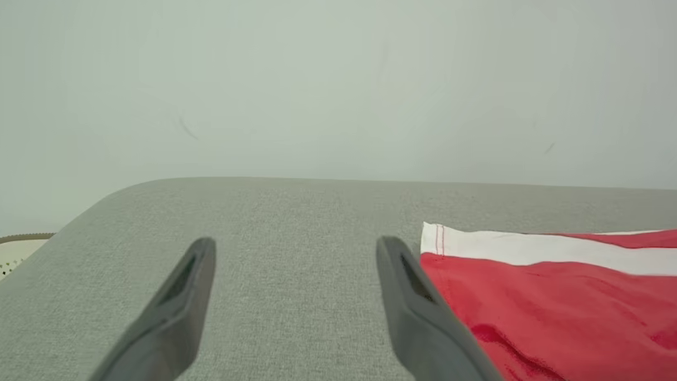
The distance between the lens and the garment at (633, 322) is 22.8 centimeters.
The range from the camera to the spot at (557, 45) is 57.5 centimeters.
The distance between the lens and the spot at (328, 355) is 23.7 centimeters.
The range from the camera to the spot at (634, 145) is 62.9 centimeters.
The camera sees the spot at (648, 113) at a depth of 61.1 centimeters.
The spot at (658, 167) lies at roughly 64.1 centimeters from the camera.
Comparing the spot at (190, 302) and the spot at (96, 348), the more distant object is the spot at (96, 348).
